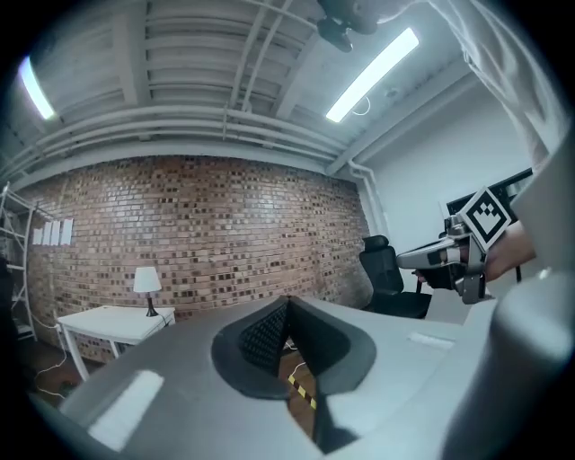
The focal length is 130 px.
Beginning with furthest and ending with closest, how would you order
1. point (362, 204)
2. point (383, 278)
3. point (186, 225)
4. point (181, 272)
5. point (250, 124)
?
point (362, 204) > point (250, 124) > point (383, 278) > point (186, 225) > point (181, 272)

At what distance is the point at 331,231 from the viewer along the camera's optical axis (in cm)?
192.0

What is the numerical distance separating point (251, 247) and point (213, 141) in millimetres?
1469

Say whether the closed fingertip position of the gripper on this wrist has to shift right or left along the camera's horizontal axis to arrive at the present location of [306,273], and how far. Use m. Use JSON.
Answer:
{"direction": "right", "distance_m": 0.227}

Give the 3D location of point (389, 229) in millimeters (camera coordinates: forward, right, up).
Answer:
(1850, 1614, 1)

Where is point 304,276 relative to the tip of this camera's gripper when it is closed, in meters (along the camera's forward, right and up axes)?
(1.438, 0.192, -0.499)

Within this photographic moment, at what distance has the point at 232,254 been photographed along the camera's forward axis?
1.268 meters

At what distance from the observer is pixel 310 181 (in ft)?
6.587

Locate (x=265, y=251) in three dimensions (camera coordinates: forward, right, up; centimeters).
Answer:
(142.5, -23.2, -23.0)

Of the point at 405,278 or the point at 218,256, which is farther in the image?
the point at 405,278

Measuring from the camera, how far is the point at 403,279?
1.697 meters

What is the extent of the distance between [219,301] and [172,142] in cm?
194.0

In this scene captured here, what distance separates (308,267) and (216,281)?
103.5 cm

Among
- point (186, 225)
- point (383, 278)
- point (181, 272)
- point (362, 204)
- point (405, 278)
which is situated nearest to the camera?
point (181, 272)

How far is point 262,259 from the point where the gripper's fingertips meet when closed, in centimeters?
133.1

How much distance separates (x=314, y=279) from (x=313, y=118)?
90.63 inches

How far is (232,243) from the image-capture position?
50.89 inches

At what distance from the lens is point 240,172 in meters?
1.527

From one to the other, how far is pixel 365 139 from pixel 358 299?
2.419 m

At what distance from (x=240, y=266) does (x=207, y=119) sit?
184.1cm

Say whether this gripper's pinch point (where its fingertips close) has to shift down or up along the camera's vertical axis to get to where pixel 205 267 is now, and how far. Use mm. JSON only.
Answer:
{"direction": "down", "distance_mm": 297}

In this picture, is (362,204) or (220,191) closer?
(220,191)

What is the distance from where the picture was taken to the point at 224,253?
1.233 meters

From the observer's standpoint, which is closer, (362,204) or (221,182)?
(221,182)

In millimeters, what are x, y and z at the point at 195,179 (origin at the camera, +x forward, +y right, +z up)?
(1270, -1003, 552)

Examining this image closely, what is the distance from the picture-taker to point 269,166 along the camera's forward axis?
1.748 metres

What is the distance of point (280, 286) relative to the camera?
1.397 metres
